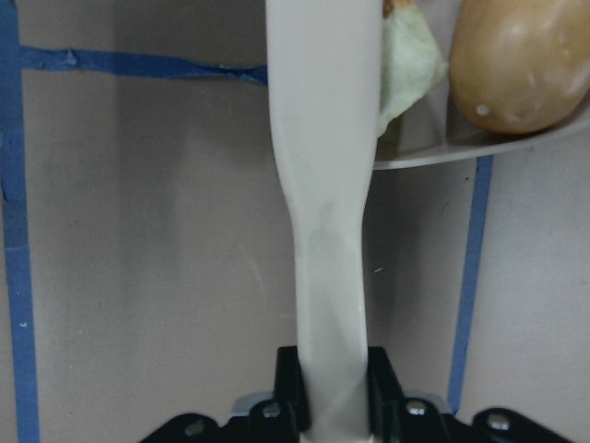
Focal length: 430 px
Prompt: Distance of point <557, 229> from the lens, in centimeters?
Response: 27.2 centimeters

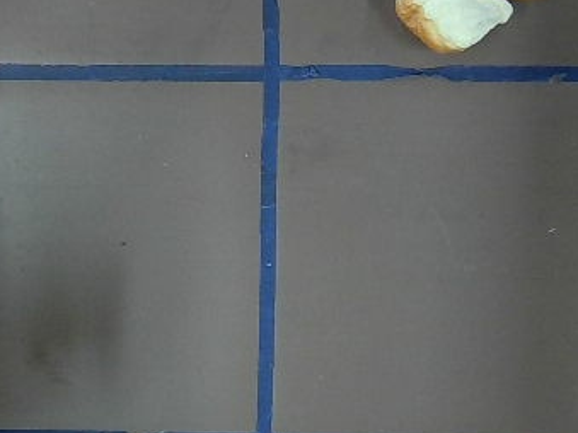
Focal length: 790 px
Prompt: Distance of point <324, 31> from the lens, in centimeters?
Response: 49.4 centimeters

